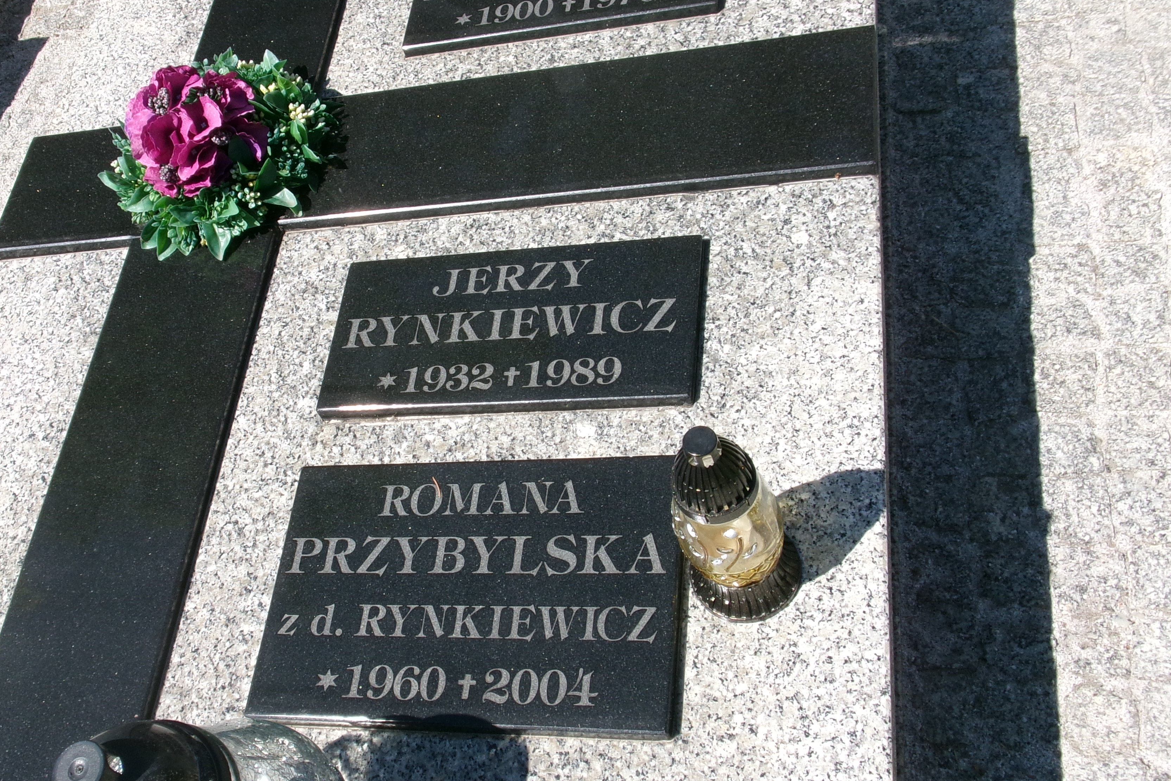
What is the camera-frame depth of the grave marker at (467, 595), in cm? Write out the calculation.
Edges: (276, 582), (683, 598)
Physical size across the line of sight ≈ 37.9 cm
Size in the image = √((683 - 276)² + (598 - 582)²) = 407 px
Focal length ≈ 1310 px
Depth = focal length · physical size / size in the image = 1310 · 37.9 / 407 = 122.0 cm
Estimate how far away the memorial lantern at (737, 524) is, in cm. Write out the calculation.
Edges: (687, 431), (767, 617)
Physical size across the line of sight ≈ 16.3 cm
Size in the image = √((767 - 687)² + (617 - 431)²) = 202 px
Depth = focal length · physical size / size in the image = 1310 · 16.3 / 202 = 105.7 cm
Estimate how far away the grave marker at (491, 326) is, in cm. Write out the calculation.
Edges: (333, 336), (703, 319)
Physical size across the line of sight ≈ 38.6 cm
Size in the image = √((703 - 333)² + (336 - 319)²) = 370 px
Depth = focal length · physical size / size in the image = 1310 · 38.6 / 370 = 136.7 cm
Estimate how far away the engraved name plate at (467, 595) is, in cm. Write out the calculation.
Edges: (274, 587), (683, 604)
Physical size across the line of sight ≈ 38.1 cm
Size in the image = √((683 - 274)² + (604 - 587)²) = 409 px
Depth = focal length · physical size / size in the image = 1310 · 38.1 / 409 = 122.0 cm
